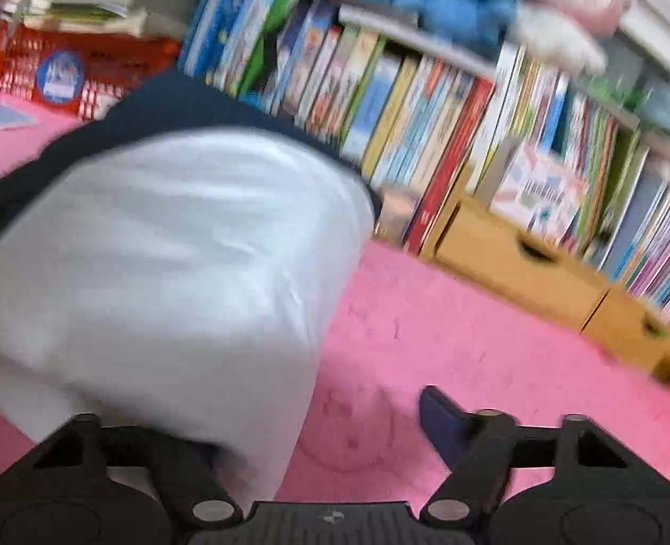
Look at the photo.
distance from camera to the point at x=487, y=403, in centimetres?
25.1 centimetres

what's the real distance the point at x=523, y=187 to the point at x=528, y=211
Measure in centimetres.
3.1 centimetres

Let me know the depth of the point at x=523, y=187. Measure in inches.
16.3 inches

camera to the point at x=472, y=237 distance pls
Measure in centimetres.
43.7 centimetres

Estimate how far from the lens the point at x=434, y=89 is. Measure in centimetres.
42.3 centimetres

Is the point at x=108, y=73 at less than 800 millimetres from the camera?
Yep

